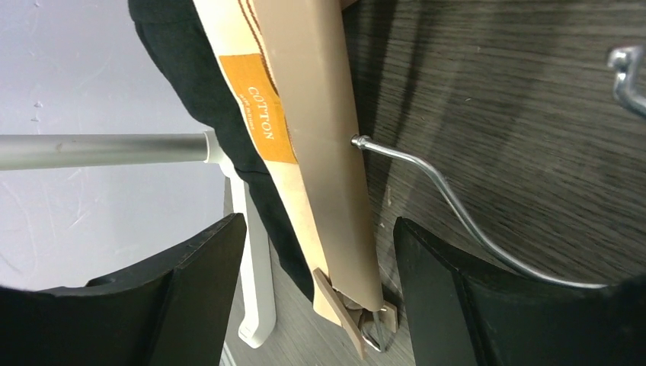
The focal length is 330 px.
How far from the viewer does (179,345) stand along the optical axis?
82mm

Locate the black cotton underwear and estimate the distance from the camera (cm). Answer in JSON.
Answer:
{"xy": [198, 68], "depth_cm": 14.8}

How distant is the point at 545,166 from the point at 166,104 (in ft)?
1.271

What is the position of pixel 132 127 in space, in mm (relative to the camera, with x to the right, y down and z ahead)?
(-218, -66, 376)

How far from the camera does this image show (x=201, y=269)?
0.317ft

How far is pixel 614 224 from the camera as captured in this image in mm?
100

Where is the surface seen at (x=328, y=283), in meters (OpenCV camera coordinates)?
(0.004, 0.058, 0.194)

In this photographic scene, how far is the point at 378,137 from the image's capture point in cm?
17.9

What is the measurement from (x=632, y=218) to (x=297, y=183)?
0.427 ft

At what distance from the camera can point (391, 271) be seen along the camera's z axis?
0.598 ft

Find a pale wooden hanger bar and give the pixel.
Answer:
(327,137)

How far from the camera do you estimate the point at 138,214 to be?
0.424 metres

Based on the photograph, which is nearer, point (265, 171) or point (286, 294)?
point (265, 171)

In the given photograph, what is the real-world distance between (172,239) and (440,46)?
44.3 cm

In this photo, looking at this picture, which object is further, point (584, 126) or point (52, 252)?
point (52, 252)

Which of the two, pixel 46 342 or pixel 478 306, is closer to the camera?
pixel 46 342

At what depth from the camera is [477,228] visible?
137 millimetres

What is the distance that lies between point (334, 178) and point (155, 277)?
0.209 feet

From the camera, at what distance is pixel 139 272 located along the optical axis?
0.081 m
